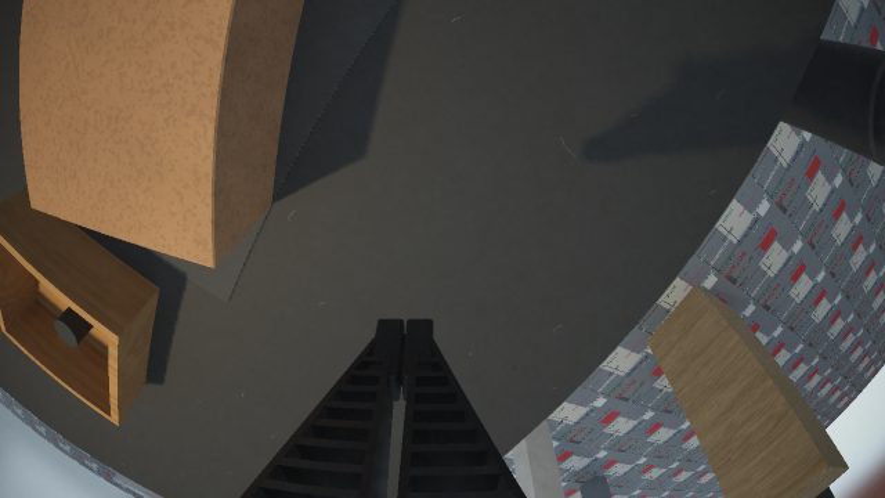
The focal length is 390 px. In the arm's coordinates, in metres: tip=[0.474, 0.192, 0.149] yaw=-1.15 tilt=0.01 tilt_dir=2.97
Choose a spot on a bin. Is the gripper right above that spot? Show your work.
Bin: at (86, 292)
Spot straight below the gripper: (419, 210)
Gap right in the picture ≈ -0.221 m
Gap up in the picture ≈ -0.033 m
Picture right, in the arm's axes = (cos(yaw), sin(yaw)) = (cos(-1.15), sin(-1.15)) = (0.408, -0.913)
Picture up, in the arm's axes = (-sin(yaw), cos(yaw)) = (0.913, 0.408)
Move = gap right * picture right + gap up * picture up = -0.221 * (0.408, -0.913) + (-0.033) * (0.913, 0.408) = (-0.120, 0.188) m
Target = tip + move = (0.474, 0.192) + (-0.120, 0.188) = (0.354, 0.380) m
Distance to move = sqrt((-0.120)^2 + 0.188^2) = 0.223 m
Lined up (within 0.02 m)? 0.223 >= 0.02, so no
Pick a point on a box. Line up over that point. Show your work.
Box: at (155, 116)
Spot straight below the gripper: (419, 210)
Gap right in the picture ≈ -0.092 m
Gap up in the picture ≈ 0.069 m
Picture right, in the arm's axes = (cos(yaw), sin(yaw)) = (cos(-1.15), sin(-1.15)) = (0.408, -0.913)
Picture up, in the arm's axes = (-sin(yaw), cos(yaw)) = (0.913, 0.408)
Move = gap right * picture right + gap up * picture up = -0.092 * (0.408, -0.913) + 0.069 * (0.913, 0.408) = (0.025, 0.112) m
Target = tip + move = (0.474, 0.192) + (0.025, 0.112) = (0.499, 0.304) m
Distance to move = sqrt(0.025^2 + 0.112^2) = 0.115 m
Lined up to begin with (within 0.02 m)? 0.115 >= 0.02, so no
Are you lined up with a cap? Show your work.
Cap: at (72, 327)
Spot straight below the gripper: (419, 210)
Gap right in the picture ≈ -0.284 m
Gap up in the picture ≈ -0.078 m
Picture right, in the arm's axes = (cos(yaw), sin(yaw)) = (cos(-1.15), sin(-1.15)) = (0.408, -0.913)
Picture up, in the arm's axes = (-sin(yaw), cos(yaw)) = (0.913, 0.408)
Move = gap right * picture right + gap up * picture up = -0.284 * (0.408, -0.913) + (-0.078) * (0.913, 0.408) = (-0.187, 0.227) m
Target = tip + move = (0.474, 0.192) + (-0.187, 0.227) = (0.287, 0.419) m
Distance to move = sqrt((-0.187)^2 + 0.227^2) = 0.294 m
Lined up (within 0.02 m)? 0.294 >= 0.02, so no
